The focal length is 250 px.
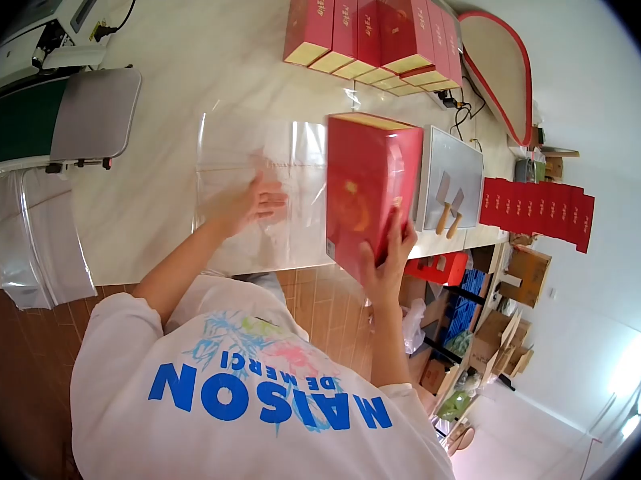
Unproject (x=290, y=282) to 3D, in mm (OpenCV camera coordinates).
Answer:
(-180, 250, 1441)

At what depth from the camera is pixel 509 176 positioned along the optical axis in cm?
130.3

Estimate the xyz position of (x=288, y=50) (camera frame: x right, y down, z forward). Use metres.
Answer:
(-0.078, -0.473, 0.476)

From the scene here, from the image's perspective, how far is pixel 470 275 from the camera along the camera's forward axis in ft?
8.230

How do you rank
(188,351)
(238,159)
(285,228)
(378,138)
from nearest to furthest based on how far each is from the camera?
(188,351) → (378,138) → (238,159) → (285,228)

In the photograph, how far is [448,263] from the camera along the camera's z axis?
1646 mm

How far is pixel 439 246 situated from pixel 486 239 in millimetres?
577

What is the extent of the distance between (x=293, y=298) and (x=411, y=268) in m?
0.973

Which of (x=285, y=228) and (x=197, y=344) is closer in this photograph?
(x=197, y=344)

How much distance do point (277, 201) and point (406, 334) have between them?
1.737 metres

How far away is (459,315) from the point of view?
2.673 m

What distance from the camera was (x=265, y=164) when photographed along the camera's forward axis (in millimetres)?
532

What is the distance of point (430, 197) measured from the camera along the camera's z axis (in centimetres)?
65.4

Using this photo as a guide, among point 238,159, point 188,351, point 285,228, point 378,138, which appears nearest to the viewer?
point 188,351

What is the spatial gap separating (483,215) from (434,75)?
938 millimetres

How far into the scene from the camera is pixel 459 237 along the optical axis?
1066 mm

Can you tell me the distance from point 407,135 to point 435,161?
0.434 meters

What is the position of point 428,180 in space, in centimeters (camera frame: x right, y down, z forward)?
(30.4, -16.8, 63.7)

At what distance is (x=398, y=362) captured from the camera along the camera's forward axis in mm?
370

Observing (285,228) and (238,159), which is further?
(285,228)

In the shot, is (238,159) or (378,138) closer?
(378,138)

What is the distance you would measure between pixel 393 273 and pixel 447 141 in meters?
0.543

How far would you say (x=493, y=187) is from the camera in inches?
41.50
